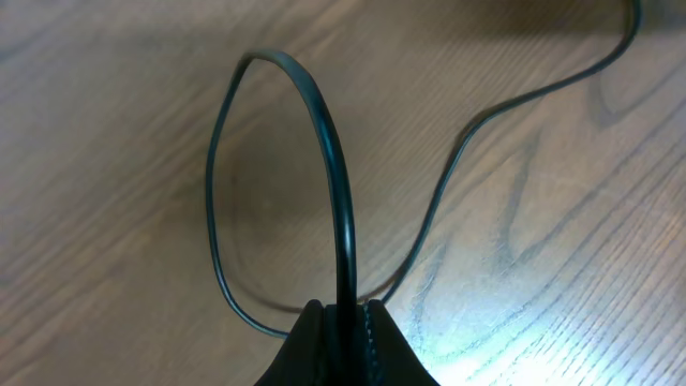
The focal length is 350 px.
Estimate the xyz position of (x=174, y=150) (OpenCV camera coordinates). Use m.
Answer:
(-0.147, -0.037, 0.296)

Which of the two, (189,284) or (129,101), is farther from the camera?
(129,101)

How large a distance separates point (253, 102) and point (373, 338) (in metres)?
0.265

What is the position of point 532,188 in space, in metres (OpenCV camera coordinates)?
(0.146, -0.004, 0.271)

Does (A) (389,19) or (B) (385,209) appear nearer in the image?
(B) (385,209)

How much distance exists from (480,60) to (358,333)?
27.6 centimetres

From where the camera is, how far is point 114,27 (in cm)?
31.7

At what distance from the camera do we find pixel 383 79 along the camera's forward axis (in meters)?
0.292

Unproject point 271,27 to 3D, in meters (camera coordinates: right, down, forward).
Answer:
(-0.066, -0.147, 0.306)

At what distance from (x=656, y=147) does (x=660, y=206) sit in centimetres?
4.6

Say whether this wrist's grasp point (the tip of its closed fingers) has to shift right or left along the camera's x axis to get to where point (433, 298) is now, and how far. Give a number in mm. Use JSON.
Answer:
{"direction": "right", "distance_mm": 68}

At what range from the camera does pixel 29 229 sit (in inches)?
11.64

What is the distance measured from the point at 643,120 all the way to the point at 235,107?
0.332m

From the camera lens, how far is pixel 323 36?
30.1 centimetres

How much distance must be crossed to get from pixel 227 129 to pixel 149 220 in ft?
0.329

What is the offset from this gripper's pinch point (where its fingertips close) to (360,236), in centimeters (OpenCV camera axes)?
(1.2, 0.0, 18.0)

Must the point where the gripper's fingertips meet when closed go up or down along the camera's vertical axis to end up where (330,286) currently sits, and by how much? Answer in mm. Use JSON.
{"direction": "down", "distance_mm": 39}

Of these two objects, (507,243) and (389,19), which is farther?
(389,19)

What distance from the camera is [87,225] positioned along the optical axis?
0.960 feet

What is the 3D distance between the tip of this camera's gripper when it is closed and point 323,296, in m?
0.183

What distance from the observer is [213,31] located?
12.18 inches

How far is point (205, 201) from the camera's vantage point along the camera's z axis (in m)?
0.288

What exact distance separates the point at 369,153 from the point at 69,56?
291 millimetres

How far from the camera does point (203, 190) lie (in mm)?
290

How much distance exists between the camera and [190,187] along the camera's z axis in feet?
0.955
